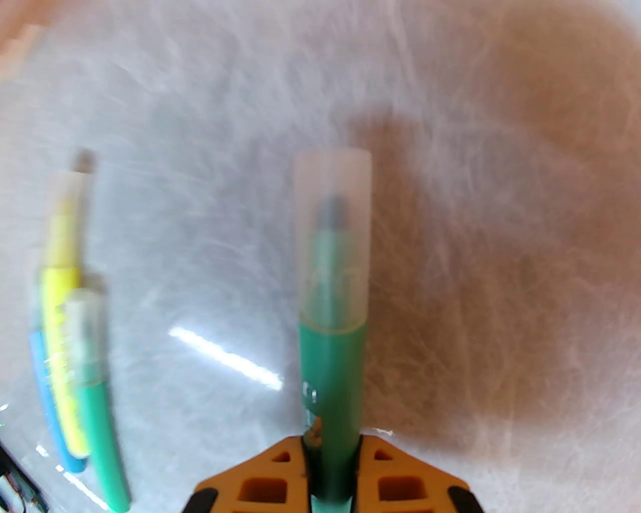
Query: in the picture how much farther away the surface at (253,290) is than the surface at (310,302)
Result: 1.0 in.
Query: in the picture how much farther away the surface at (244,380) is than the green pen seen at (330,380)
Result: 1.3 in.
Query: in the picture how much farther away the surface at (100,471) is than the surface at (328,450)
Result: 1.5 in.
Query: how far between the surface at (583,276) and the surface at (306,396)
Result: 3.6 in.
